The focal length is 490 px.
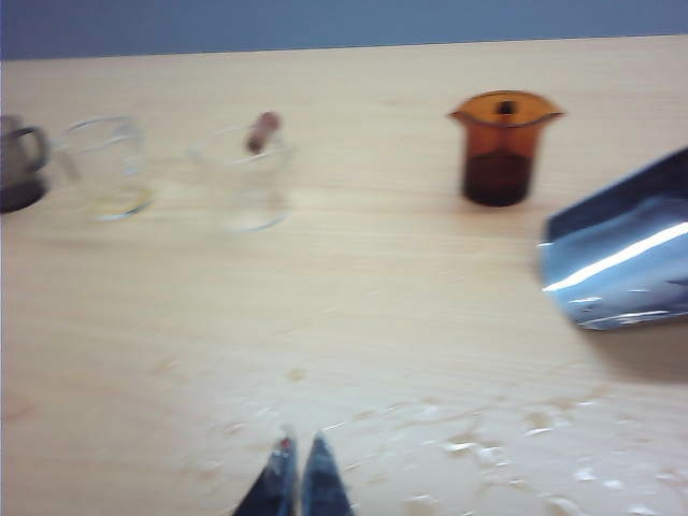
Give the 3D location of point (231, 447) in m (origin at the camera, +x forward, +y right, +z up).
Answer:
(0.219, -0.053, -0.085)

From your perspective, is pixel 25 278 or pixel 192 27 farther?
pixel 192 27

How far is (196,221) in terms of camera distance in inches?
14.39

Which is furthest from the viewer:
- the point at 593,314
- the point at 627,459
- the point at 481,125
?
the point at 481,125

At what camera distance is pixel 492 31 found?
63.0 cm

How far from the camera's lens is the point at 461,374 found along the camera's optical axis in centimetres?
23.8

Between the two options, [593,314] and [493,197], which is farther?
[493,197]

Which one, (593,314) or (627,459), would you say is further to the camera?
(593,314)

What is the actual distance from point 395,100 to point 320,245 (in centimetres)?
24.7

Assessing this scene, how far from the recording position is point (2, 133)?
1.382 ft

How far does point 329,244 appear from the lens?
1.077 ft

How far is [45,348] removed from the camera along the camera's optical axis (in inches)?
10.96

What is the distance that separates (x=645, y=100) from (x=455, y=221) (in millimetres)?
260

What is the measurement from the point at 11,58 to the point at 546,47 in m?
0.823

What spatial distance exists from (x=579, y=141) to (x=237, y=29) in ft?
1.675

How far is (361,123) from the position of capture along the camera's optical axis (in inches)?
18.67

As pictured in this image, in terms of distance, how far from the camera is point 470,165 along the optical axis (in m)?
0.335

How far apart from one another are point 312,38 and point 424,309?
0.536m

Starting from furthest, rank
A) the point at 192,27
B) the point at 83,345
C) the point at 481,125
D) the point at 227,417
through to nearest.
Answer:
1. the point at 192,27
2. the point at 481,125
3. the point at 83,345
4. the point at 227,417

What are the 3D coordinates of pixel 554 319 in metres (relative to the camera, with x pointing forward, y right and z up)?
(0.259, 0.108, -0.034)

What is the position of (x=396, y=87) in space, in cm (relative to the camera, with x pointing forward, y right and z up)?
(53.6, 5.0, 18.5)

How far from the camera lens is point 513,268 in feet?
0.962

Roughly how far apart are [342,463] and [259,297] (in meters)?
0.119
